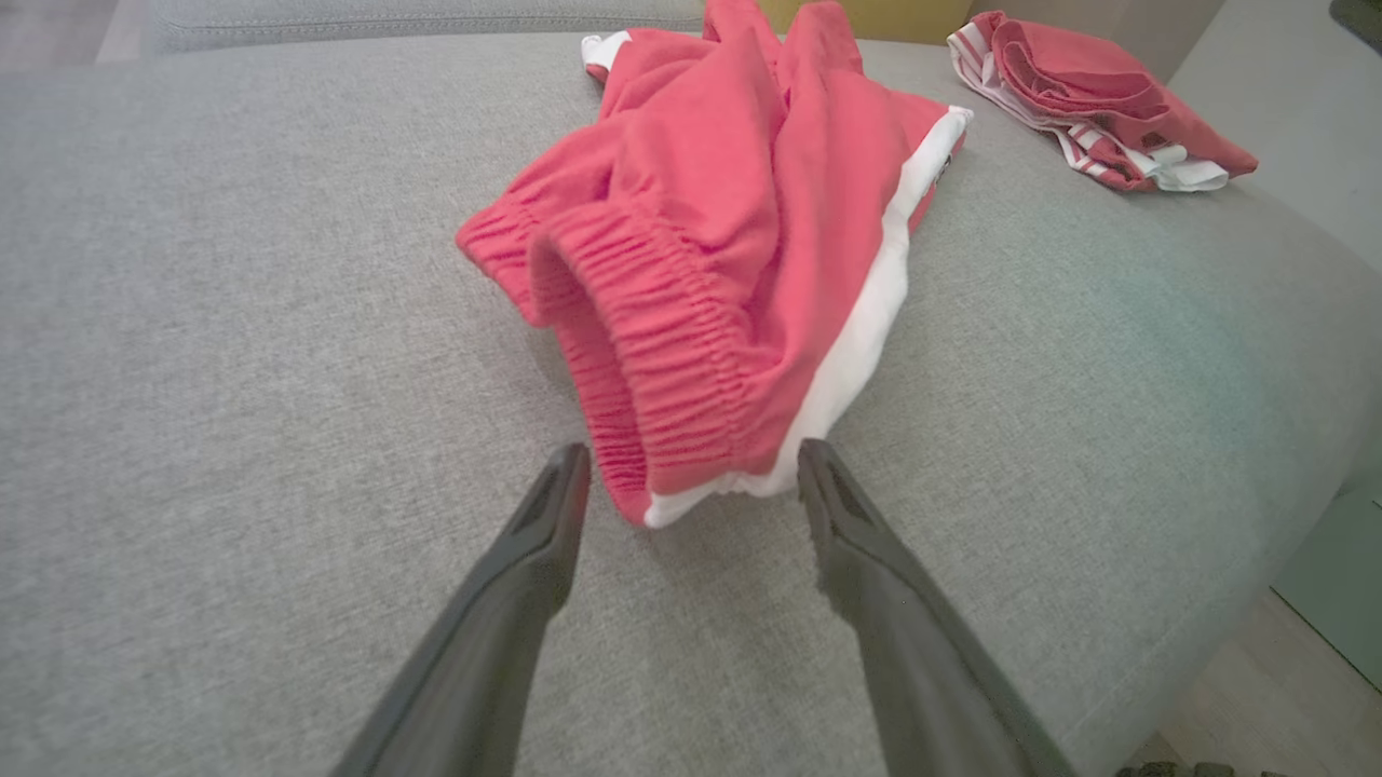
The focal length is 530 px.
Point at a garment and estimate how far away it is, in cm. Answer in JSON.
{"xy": [755, 216], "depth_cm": 10.6}
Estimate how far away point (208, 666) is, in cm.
9.8
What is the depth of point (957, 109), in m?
0.274
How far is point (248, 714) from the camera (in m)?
0.096
